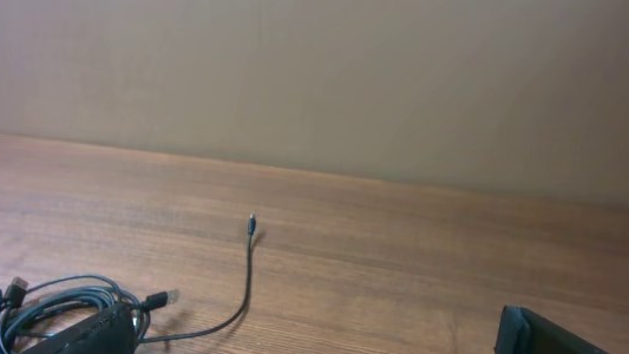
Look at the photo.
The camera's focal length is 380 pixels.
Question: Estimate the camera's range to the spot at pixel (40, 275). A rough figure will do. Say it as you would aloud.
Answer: thirty-eight centimetres

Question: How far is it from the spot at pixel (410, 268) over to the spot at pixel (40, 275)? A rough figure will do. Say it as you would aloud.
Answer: thirty-eight centimetres

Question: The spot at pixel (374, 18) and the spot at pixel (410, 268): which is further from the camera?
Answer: the spot at pixel (374, 18)

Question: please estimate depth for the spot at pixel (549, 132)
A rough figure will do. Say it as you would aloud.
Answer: fifty-six centimetres

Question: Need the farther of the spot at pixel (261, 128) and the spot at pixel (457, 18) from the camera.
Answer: the spot at pixel (261, 128)

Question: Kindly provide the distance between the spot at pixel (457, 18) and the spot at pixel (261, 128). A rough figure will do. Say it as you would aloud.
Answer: thirty-four centimetres

